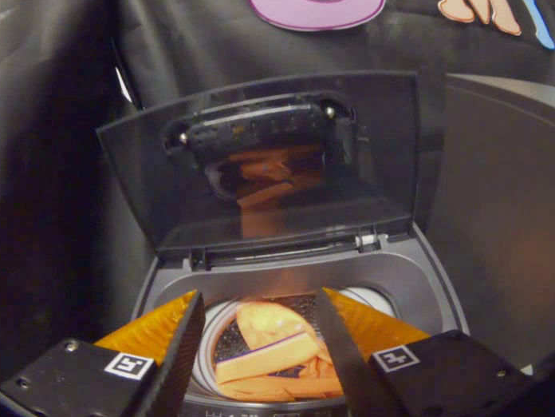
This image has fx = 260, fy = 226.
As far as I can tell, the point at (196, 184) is 27.0 centimetres from the camera.
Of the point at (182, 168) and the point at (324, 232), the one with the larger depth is the point at (324, 232).
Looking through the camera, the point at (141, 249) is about 34.9 centimetres away.
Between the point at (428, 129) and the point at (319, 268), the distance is 39.9 centimetres.
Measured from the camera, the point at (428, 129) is 45.0 centimetres away.
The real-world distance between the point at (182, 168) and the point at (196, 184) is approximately 2.6 centimetres.
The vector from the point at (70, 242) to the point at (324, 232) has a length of 31.8 centimetres.
